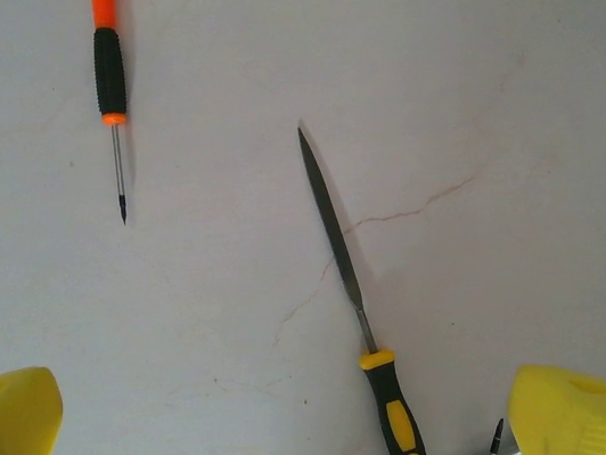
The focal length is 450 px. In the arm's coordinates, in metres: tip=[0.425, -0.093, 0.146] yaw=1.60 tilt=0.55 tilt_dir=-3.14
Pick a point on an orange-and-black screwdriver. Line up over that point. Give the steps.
Orange-and-black screwdriver: at (107, 50)
Going straight down, the gripper lands at: (279, 321)
Error right in the picture ≈ -0.081 m
Error up in the picture ≈ 0.131 m
Picture right, in the arm's axes = (cos(yaw), sin(yaw)) = (cos(1.60), sin(1.60)) = (-0.029, 1.000)
Picture up, in the arm's axes = (-sin(yaw), cos(yaw)) = (-1.000, -0.029)
Move = error right · picture right + error up · picture up = -0.081 · (-0.029, 1.000) + 0.131 · (-1.000, -0.029) = (-0.129, -0.085) m
New position = tip + move = (0.425, -0.093) + (-0.129, -0.085) = (0.296, -0.178) m
Distance to move = √((-0.129)² + (-0.085)²) = 0.154 m
Already lined up (within 0.02 m)? 0.154 ≥ 0.02, so no
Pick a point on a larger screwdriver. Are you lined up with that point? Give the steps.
Larger screwdriver: at (401, 432)
Going straight down, the gripper lands at: (279, 321)
Error right in the picture ≈ 0.054 m
Error up in the picture ≈ -0.049 m
Picture right, in the arm's axes = (cos(yaw), sin(yaw)) = (cos(1.60), sin(1.60)) = (-0.029, 1.000)
Picture up, in the arm's axes = (-sin(yaw), cos(yaw)) = (-1.000, -0.029)
Move = error right · picture right + error up · picture up = 0.054 · (-0.029, 1.000) + (-0.049) · (-1.000, -0.029) = (0.047, 0.055) m
New position = tip + move = (0.425, -0.093) + (0.047, 0.055) = (0.472, -0.038) m
Distance to move = √(0.047² + 0.055²) = 0.072 m
Lined up (within 0.02 m)? 0.072 ≥ 0.02, so no
